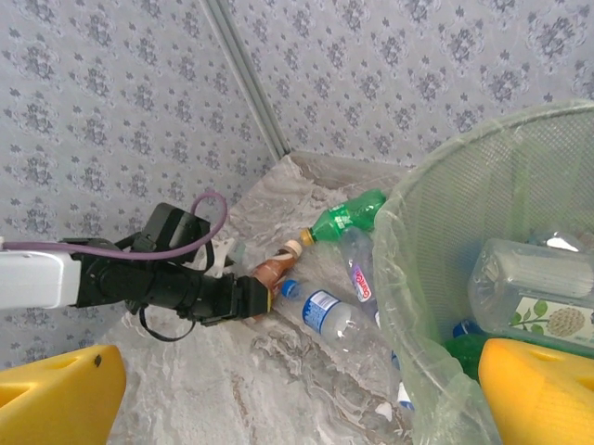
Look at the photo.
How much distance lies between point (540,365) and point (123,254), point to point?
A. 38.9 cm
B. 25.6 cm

A

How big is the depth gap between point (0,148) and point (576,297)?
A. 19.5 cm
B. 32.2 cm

B

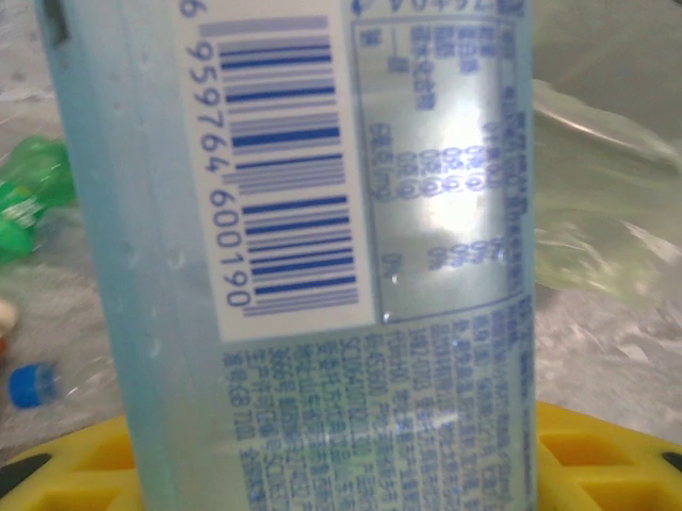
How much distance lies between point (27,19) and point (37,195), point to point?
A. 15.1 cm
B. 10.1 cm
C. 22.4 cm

C

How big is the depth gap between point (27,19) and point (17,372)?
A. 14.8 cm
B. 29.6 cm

A

